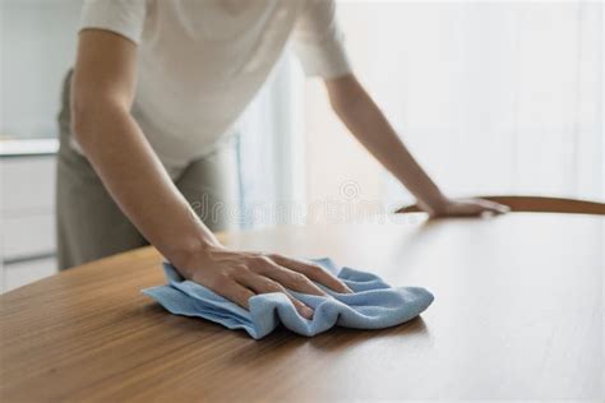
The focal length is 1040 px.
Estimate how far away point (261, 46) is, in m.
1.837
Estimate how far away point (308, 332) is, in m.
1.110
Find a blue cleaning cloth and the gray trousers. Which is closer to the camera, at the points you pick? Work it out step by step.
Blue cleaning cloth: pixel (281, 307), depth: about 111.2 cm
Gray trousers: pixel (102, 213), depth: about 178.3 cm
Compare the depths: 111.2 < 178.3
Closer to the camera: blue cleaning cloth
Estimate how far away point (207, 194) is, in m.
1.927
